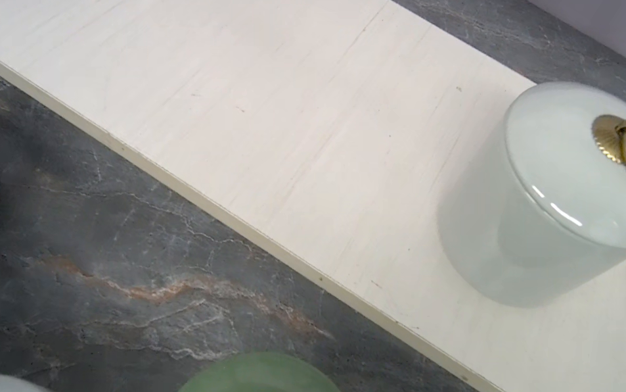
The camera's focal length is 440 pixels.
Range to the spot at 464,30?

0.429 m or so.

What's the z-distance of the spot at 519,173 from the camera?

Close to 0.161 m.

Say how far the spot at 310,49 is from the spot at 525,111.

It's about 0.154 m.

